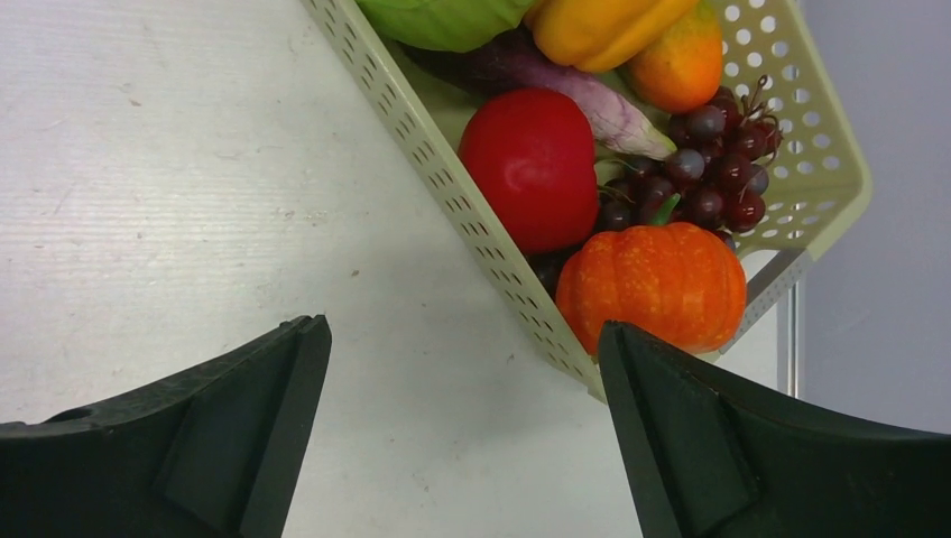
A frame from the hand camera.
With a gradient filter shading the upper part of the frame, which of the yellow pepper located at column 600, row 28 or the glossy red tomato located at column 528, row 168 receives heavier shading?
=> the yellow pepper
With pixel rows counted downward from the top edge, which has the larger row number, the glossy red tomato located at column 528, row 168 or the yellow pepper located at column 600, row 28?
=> the glossy red tomato
